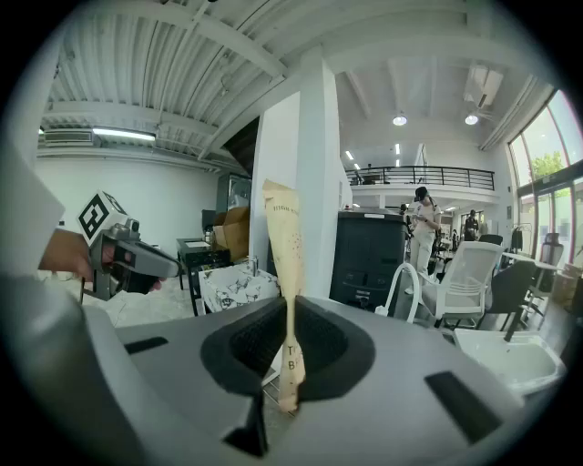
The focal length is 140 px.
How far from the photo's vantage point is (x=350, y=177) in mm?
5944

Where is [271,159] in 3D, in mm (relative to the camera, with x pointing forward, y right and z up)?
(1630, -259, 907)

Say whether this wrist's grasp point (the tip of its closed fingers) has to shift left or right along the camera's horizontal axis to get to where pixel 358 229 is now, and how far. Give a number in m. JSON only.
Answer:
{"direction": "right", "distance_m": 0.478}

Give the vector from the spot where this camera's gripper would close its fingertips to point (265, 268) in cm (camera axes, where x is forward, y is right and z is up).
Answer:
(160.2, -32.4, -43.8)

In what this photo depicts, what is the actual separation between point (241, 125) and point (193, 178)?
2423mm

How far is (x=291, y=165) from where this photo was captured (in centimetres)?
190.5

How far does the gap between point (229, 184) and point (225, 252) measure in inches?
48.75

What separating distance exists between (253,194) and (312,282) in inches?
47.34

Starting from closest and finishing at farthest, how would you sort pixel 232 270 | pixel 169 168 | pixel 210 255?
1. pixel 232 270
2. pixel 210 255
3. pixel 169 168

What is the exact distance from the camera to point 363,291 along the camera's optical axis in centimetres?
89.2

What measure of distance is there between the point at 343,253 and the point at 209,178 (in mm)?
4139

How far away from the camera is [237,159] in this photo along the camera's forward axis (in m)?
2.642

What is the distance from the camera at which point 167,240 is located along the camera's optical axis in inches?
109.72

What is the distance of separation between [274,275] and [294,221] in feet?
4.644

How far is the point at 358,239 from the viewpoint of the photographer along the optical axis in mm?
912

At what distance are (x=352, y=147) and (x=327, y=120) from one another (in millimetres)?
5376

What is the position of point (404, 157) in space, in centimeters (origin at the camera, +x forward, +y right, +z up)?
(420.6, 456.2, 293.3)

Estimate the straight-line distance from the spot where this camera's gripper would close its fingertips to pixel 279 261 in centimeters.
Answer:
2.8

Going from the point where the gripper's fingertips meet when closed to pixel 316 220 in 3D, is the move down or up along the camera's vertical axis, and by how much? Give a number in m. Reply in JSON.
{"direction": "up", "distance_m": 0.111}

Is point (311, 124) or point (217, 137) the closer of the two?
point (311, 124)

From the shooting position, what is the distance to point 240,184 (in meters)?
2.281

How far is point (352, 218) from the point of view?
921mm

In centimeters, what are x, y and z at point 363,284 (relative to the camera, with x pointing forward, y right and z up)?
(89.7, 52.1, -39.1)

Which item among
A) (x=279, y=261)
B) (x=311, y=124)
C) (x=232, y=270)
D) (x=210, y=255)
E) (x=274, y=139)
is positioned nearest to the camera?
(x=279, y=261)

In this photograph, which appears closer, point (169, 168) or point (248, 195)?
point (248, 195)

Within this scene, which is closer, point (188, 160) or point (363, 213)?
point (363, 213)

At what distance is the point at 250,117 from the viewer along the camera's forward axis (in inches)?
61.98
